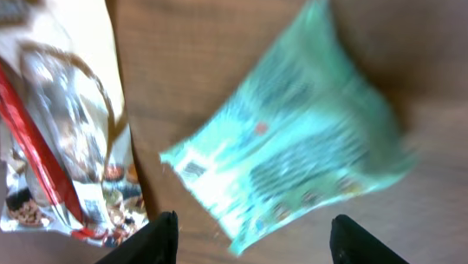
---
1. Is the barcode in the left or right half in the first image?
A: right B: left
B
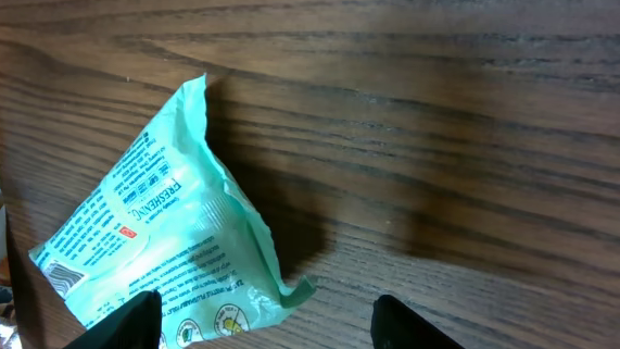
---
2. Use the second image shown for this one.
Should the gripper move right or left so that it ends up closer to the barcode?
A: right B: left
B
